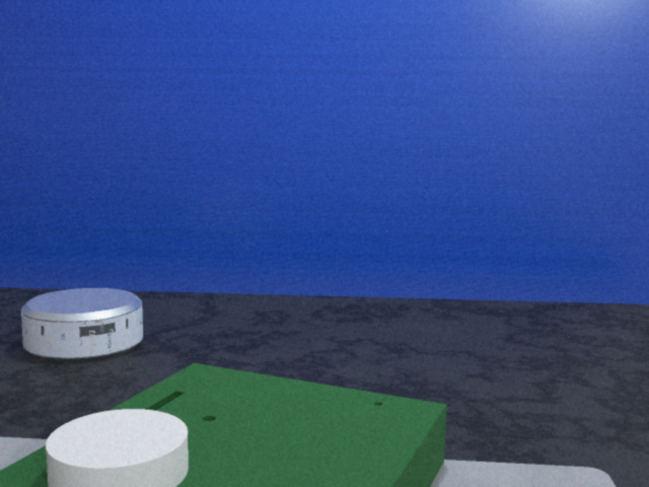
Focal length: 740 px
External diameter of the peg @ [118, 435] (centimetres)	5.4
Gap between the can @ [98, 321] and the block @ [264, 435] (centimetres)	12.0
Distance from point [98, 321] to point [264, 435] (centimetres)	22.6
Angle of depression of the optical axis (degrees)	10
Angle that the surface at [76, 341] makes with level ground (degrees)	90
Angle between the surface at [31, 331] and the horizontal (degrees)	90
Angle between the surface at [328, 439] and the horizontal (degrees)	0
